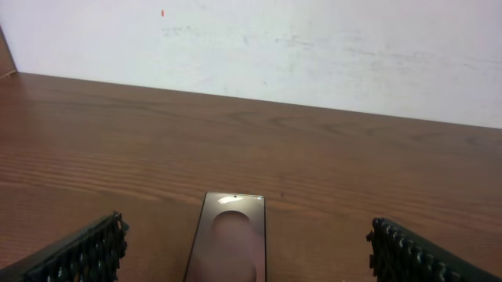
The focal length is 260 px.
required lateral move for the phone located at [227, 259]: left
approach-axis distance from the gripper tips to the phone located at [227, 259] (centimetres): 10.8
